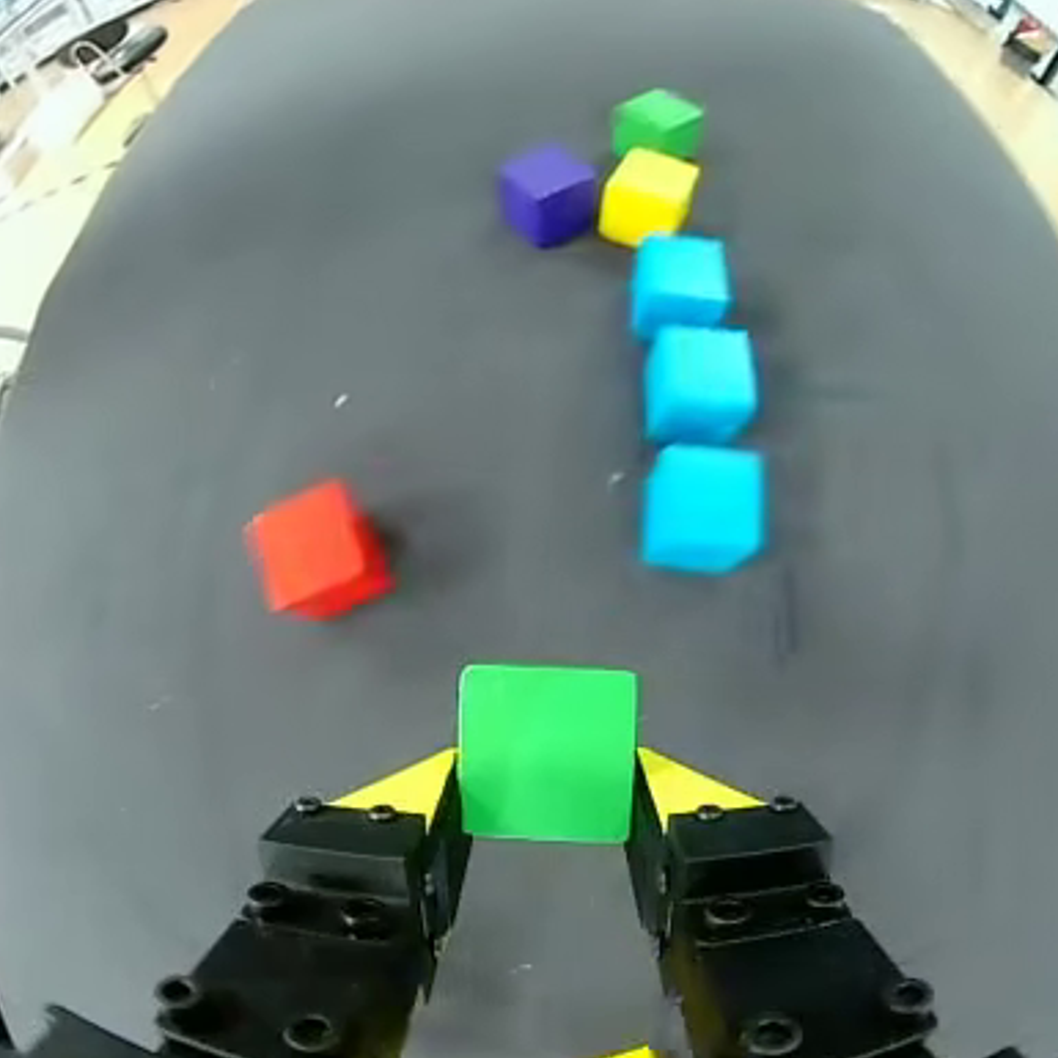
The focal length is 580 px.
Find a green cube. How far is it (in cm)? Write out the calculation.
Location: (545, 732)
Endpoints: (460, 751), (633, 757)
Size in pixels = √((633 - 460)² + (757 - 751)²) = 173 px
True size ≈ 2.9 cm
Depth = focal length · true size / size in pixels = 580 · 2.9 / 173 = 9.7 cm
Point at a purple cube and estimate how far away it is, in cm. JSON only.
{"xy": [545, 182], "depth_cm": 19.6}
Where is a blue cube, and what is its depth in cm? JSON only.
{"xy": [704, 490], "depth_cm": 16.3}
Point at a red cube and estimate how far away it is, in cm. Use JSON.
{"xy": [314, 545], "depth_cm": 15.5}
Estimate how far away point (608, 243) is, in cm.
22.4
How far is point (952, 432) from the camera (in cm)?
21.0
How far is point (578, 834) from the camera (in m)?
0.089
